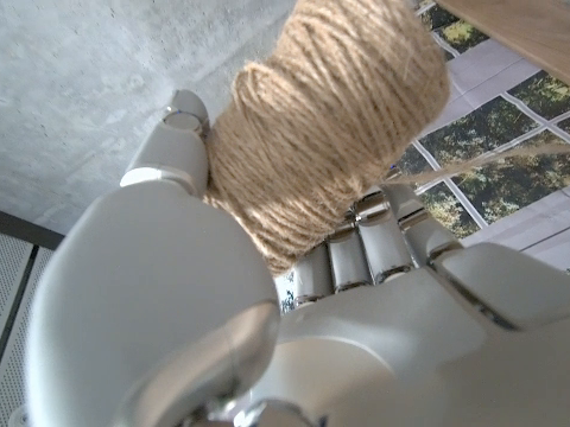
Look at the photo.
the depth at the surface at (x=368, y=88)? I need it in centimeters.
8.1
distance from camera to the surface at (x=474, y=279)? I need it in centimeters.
6.3
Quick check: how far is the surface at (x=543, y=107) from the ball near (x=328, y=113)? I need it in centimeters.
65.2
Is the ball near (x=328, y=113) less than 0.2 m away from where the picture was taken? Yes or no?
yes
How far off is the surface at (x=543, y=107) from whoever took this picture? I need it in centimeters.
48.2
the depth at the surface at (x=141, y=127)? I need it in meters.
0.928
